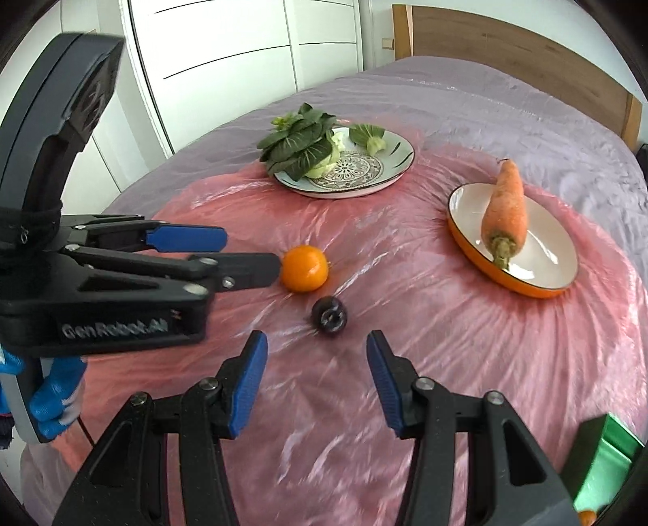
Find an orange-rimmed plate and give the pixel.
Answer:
[547, 251]

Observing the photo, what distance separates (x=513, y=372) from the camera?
12.2 cm

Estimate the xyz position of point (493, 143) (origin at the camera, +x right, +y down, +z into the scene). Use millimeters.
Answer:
(328, -236, 330)

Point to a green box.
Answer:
[604, 457]

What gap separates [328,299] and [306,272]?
0.093ft

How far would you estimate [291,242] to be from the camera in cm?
22.3

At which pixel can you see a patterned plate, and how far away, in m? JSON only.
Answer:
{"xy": [399, 150], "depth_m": 0.310}

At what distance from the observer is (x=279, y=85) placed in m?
0.92

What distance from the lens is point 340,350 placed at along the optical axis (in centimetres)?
16.4

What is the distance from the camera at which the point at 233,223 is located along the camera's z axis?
9.57 inches

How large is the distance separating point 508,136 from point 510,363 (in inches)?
19.96

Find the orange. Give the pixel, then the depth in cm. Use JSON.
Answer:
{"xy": [305, 268], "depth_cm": 18.7}

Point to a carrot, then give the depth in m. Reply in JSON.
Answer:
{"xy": [506, 206], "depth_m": 0.173}

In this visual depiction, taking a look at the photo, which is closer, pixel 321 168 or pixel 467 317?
pixel 467 317

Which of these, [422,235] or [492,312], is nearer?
[492,312]

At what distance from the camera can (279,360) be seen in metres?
0.16

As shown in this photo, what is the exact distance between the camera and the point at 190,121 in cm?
72.3

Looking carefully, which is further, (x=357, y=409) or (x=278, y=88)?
(x=278, y=88)

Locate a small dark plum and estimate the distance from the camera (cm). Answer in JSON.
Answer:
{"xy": [329, 314], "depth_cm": 16.6}

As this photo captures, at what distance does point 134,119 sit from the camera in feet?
2.48

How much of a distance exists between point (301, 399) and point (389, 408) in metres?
0.09

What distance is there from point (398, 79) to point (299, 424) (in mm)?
1047

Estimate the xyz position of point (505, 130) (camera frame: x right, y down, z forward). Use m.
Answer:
(0.432, -0.321, 0.378)
